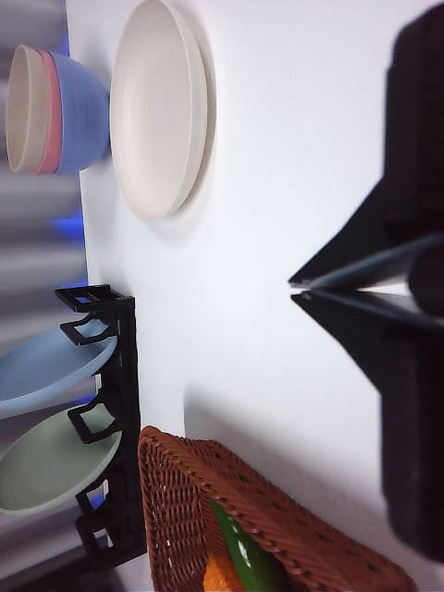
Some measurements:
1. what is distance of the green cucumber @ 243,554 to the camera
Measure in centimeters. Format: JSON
{"answer_cm": 31.6}
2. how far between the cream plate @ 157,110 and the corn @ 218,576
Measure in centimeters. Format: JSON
{"answer_cm": 43.8}
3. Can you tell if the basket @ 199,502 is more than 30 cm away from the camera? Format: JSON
{"answer": true}
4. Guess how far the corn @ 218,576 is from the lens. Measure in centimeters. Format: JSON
{"answer_cm": 35.0}
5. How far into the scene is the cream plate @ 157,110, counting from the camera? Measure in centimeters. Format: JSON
{"answer_cm": 43.4}
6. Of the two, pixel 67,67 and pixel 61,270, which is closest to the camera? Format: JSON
{"answer": "pixel 67,67"}
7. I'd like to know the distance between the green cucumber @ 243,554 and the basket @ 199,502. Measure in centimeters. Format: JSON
{"answer_cm": 12.3}
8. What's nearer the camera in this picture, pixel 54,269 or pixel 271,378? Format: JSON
{"answer": "pixel 271,378"}
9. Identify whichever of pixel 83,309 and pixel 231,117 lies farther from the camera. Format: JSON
{"answer": "pixel 83,309"}
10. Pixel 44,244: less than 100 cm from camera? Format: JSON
{"answer": true}
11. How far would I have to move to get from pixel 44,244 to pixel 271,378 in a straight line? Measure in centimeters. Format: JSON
{"answer_cm": 55.1}
